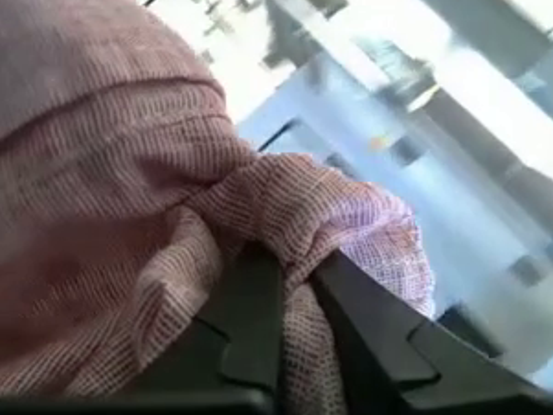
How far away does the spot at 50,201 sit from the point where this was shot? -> 4.6 inches from the camera.
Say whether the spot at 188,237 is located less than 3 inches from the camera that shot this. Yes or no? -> no
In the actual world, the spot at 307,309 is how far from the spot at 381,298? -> Close to 0.4 inches.
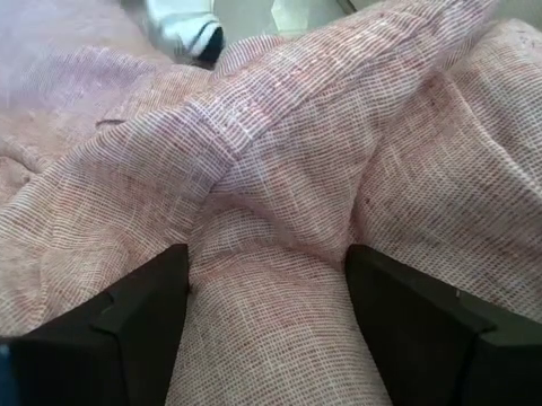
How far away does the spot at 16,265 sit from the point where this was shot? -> 3.7 inches from the camera.
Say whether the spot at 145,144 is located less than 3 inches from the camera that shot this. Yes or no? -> no
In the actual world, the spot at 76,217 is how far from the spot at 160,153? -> Close to 1.4 inches.
